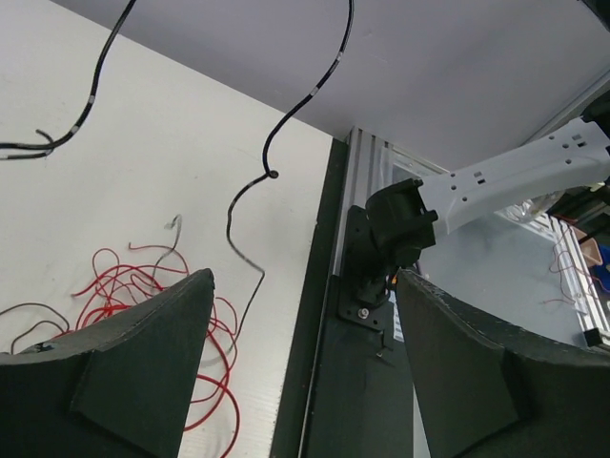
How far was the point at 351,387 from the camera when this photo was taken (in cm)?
43.6

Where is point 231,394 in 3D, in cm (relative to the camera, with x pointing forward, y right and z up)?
(36.7, -7.5, -15.7)

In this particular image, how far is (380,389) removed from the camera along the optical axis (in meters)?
0.450

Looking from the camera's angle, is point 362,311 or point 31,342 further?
point 362,311

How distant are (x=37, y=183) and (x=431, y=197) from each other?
44.8 centimetres

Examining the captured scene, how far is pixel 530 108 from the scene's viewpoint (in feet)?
2.130

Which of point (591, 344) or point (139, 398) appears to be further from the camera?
point (591, 344)

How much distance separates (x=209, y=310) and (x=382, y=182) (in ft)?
1.874

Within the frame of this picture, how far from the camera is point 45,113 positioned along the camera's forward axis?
1.545 feet

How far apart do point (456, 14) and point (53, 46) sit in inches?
23.42

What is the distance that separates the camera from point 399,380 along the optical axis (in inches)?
18.35

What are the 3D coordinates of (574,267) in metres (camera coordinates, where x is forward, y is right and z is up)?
(0.783, 0.565, -0.069)

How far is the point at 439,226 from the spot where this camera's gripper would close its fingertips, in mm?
313

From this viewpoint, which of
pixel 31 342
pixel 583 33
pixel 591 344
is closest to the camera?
pixel 31 342

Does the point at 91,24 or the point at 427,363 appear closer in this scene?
the point at 427,363

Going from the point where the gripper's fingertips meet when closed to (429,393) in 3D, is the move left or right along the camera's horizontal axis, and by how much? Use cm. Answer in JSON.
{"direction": "right", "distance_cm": 3.7}

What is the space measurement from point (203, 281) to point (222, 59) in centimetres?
63.7

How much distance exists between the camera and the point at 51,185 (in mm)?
424

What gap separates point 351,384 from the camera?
43.9 cm

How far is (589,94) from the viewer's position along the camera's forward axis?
60.1cm

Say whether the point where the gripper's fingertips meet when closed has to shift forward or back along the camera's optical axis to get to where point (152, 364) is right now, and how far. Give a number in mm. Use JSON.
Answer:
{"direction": "back", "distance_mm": 59}

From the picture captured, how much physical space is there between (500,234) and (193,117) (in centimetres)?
61.2

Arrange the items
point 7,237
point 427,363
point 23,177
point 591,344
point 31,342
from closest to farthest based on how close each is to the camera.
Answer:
point 427,363 < point 31,342 < point 7,237 < point 23,177 < point 591,344

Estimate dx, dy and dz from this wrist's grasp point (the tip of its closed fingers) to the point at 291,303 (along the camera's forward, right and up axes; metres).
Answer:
(0.321, -0.019, -0.069)

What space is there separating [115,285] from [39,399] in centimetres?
37.9

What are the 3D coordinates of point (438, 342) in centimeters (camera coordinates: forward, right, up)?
(9.9, 3.5, -2.9)

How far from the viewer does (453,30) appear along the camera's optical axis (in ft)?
1.887
